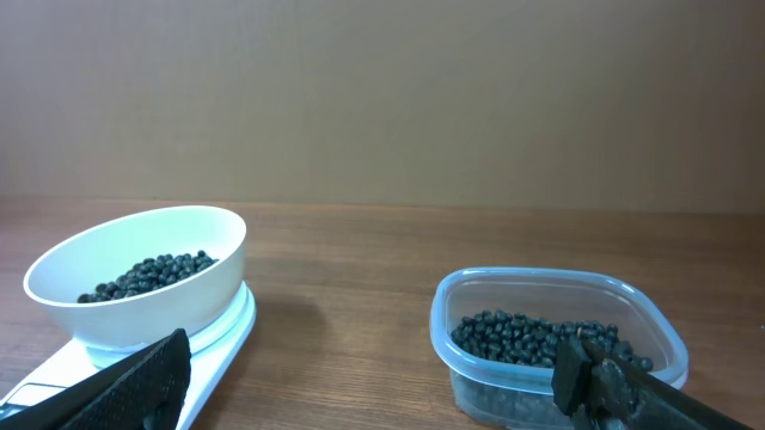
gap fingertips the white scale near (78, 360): 35 centimeters.
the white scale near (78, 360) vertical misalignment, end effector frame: 17 centimeters down.
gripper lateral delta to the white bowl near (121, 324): 18 centimeters to the left.
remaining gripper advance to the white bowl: 14 centimeters.
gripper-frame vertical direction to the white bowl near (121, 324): Down.
